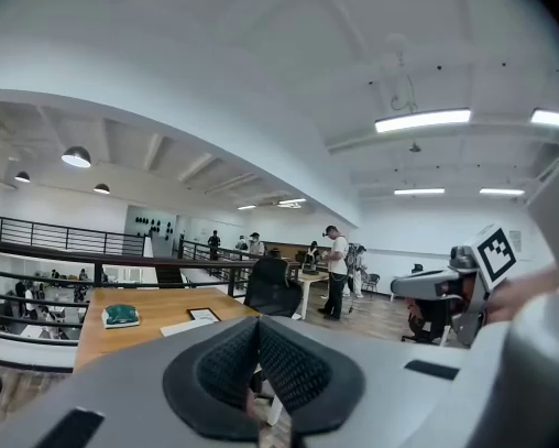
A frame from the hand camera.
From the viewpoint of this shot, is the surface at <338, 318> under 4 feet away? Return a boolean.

False

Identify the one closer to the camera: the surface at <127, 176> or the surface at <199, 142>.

surface at <199, 142>

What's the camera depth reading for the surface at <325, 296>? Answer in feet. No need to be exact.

14

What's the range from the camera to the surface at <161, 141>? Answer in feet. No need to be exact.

11

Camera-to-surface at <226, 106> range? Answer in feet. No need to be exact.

5

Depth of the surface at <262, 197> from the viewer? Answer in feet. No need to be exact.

23

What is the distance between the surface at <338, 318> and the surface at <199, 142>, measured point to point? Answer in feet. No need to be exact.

11

